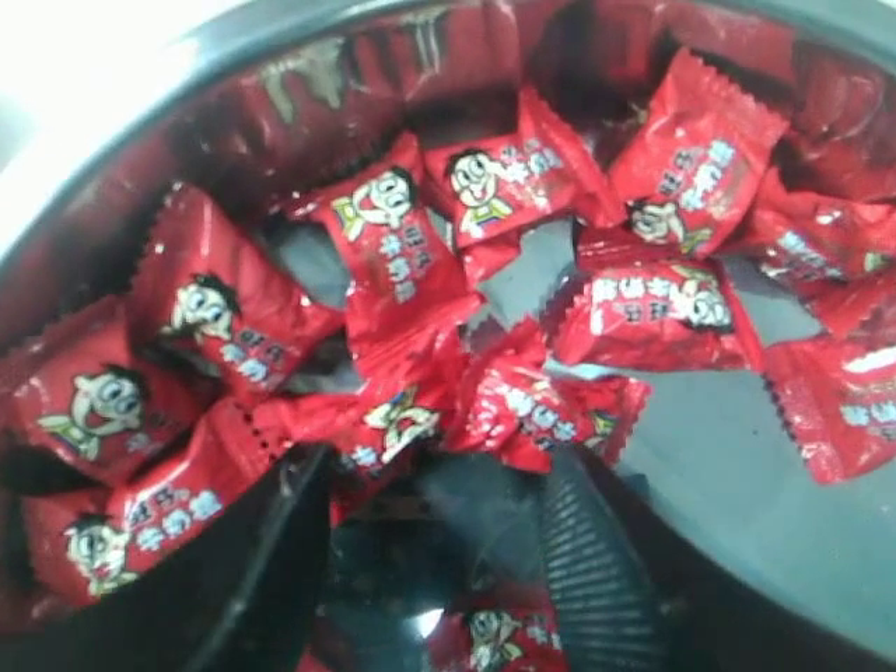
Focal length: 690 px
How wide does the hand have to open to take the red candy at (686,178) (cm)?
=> Somewhere near 2.4 cm.
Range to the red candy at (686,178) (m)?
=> Somewhere near 0.132 m.
